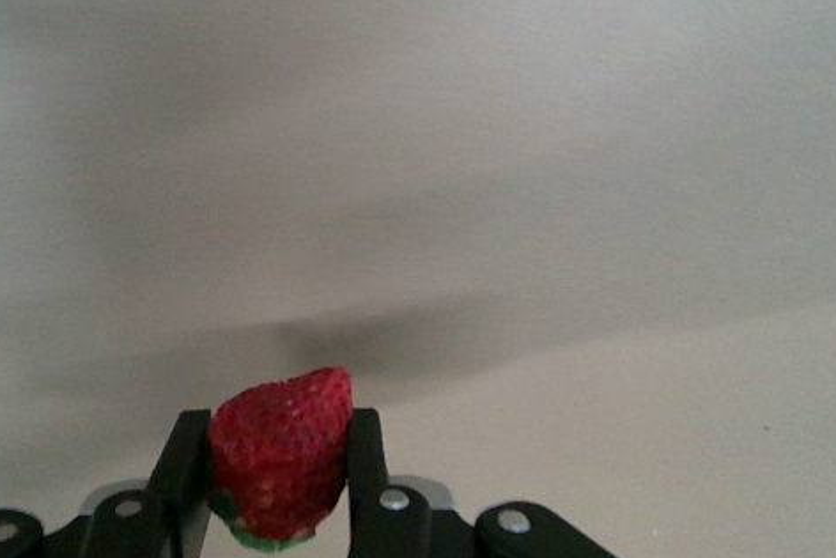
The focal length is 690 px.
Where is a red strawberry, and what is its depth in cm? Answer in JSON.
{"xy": [277, 436], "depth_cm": 13.2}
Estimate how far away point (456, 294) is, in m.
0.174
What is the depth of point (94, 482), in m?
0.200
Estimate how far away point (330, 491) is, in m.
0.134
